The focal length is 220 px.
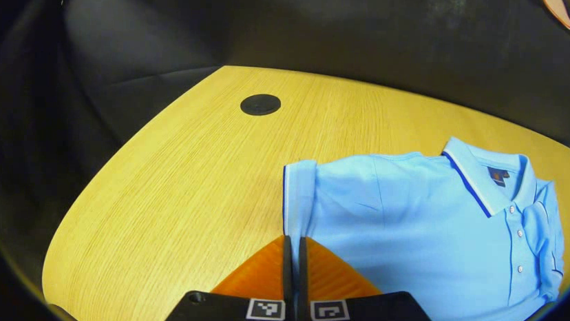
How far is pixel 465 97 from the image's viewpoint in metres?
0.254

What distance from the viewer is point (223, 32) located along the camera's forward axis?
0.911 feet

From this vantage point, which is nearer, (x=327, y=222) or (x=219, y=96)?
(x=327, y=222)

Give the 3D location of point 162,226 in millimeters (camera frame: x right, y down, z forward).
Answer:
(-86, 53, 131)

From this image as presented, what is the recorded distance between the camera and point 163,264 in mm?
112

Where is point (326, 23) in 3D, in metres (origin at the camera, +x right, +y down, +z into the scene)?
(0.053, -0.207, 0.238)

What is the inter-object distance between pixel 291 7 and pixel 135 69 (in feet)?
1.041

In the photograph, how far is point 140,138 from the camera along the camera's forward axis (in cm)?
19.7

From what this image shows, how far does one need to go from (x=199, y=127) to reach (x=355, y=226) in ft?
0.573

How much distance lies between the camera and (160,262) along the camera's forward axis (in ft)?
0.369

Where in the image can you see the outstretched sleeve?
(299, 193)

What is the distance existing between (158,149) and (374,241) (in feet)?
0.662

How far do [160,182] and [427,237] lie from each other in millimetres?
214

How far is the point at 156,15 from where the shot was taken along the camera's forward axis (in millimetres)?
249

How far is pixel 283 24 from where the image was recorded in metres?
0.252

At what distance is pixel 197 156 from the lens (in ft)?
0.587

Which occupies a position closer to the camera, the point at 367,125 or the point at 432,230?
the point at 432,230

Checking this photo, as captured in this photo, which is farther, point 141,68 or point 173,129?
point 141,68
